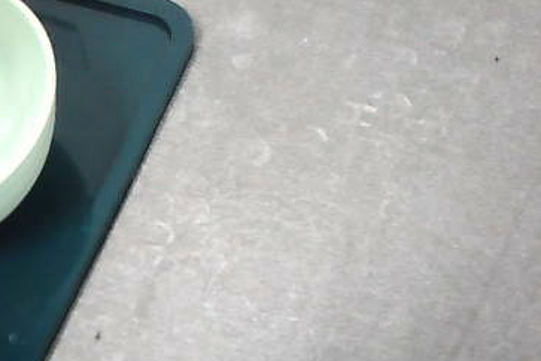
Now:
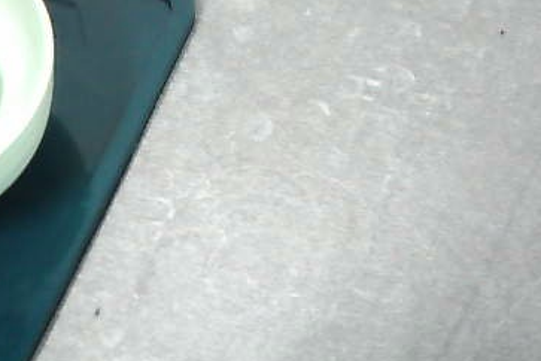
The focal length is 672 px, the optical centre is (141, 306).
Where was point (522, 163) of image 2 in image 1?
[518, 187]
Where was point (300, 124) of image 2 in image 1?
[298, 149]
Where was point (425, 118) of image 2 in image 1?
[421, 143]
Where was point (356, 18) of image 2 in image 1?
[353, 45]
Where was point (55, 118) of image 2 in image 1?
[58, 142]
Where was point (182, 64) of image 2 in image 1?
[181, 91]
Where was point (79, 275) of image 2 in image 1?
[80, 299]
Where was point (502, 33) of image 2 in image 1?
[497, 60]
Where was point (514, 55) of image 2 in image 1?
[509, 81]
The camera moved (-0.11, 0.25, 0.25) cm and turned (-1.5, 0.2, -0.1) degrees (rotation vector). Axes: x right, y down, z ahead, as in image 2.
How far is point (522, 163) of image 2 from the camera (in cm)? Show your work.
Match in image 1: (518, 187)
Lens distortion: small
Without the rotation = (518, 187) rotated by (1.5, -0.2, 0.1) degrees = (517, 170)
Shift in y = 170 − 163 = 7 px, too small to triangulate
Depth by eye ≈ 30.2 cm
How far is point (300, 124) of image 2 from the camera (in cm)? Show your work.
Match in image 1: (298, 149)
Lens distortion: small
Without the rotation = (298, 149) rotated by (1.5, -0.2, 0.1) degrees = (297, 131)
Shift in y = 131 − 124 = 7 px, too small to triangulate
Depth by eye ≈ 31.8 cm
